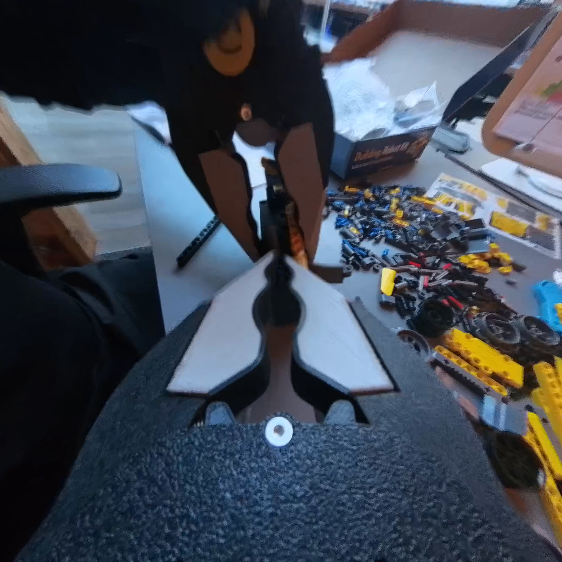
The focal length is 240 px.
Quick one: the surface at [197, 208] or the surface at [489, 46], which is farther out from the camera? Answer: The surface at [489, 46]
Find the distance between the surface at [80, 376] and the camera. Don't use digits. Answer: Eight inches
How far are the surface at [102, 373] and the surface at [197, 208] from each other? Don't use digits. Answer: Eight inches
Pick the nearer of the surface at [4, 254] and the surface at [52, 533]. Answer: The surface at [52, 533]
If you measured straight from the surface at [80, 376] to the surface at [52, 533] with a ruler, what would you get? Don't use digits. Answer: Eight inches
Of the two, the surface at [397, 391] and the surface at [102, 373], which is closest to the camera? Answer: The surface at [397, 391]
Checking: how far is the surface at [397, 391] from the surface at [4, 254]? Don't use digits. Answer: Twenty-one inches
